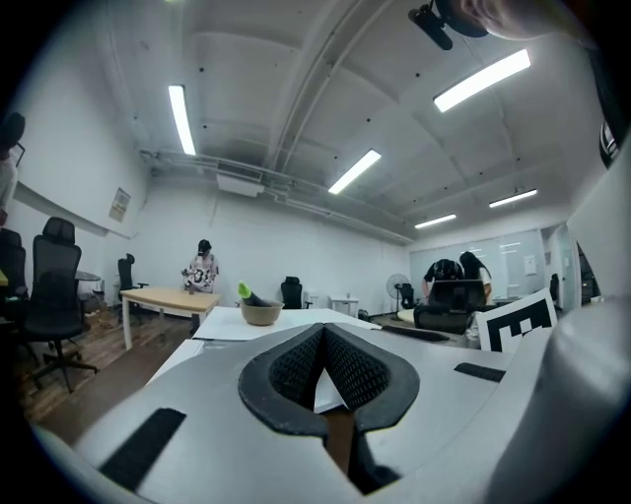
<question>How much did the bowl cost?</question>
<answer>Can't tell from the photo</answer>
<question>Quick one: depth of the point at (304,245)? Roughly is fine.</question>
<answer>Roughly 3.9 m.</answer>
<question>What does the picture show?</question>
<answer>A fisheye view from a gripper shows a white-walled office with tables, black chairs, a bowl holding a green-ended object, and several people in the background.</answer>
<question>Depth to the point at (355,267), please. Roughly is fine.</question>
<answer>4.5 m from the camera.</answer>
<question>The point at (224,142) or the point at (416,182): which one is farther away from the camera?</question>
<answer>I think the point at (416,182).</answer>
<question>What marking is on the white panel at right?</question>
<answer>A black, blocky marker pattern</answer>
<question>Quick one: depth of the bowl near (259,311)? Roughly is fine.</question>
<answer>It's roughly 0.3 m from the lens.</answer>
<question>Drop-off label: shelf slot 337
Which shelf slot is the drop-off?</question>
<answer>The drop-off is shelf slot 337.</answer>
